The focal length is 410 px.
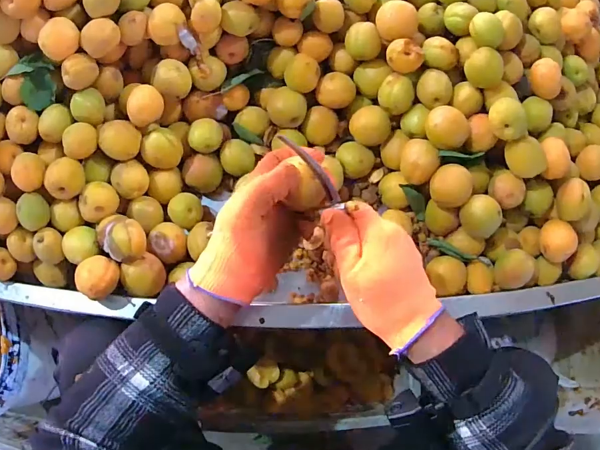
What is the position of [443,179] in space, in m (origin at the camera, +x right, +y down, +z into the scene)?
(0.154, -0.046, 0.417)

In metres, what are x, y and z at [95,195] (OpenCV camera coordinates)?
(-0.226, -0.028, 0.414)

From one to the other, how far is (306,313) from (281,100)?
0.25 meters

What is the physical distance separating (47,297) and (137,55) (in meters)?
0.33

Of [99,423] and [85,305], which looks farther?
[85,305]

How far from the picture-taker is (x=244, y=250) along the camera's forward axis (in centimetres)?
32.8

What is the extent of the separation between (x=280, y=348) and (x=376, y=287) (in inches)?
13.56

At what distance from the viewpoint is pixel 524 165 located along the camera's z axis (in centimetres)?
41.9

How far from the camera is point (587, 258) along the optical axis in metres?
0.45

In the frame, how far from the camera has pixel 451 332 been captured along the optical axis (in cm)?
32.1

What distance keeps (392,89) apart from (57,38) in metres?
0.39

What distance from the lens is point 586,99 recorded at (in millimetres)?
467

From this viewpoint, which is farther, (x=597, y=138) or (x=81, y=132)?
(x=597, y=138)

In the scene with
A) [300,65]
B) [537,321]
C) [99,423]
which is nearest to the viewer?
[99,423]

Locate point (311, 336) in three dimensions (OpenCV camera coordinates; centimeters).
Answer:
(1.9, 17.1, 61.2)

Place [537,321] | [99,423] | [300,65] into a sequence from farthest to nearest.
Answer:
1. [537,321]
2. [300,65]
3. [99,423]

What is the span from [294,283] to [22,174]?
1.113ft

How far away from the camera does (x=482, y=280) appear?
1.450ft

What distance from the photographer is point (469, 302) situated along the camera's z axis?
0.43m

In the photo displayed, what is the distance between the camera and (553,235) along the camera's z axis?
42.0 cm

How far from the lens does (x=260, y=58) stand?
0.49 meters

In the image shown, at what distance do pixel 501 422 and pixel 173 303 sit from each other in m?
0.31
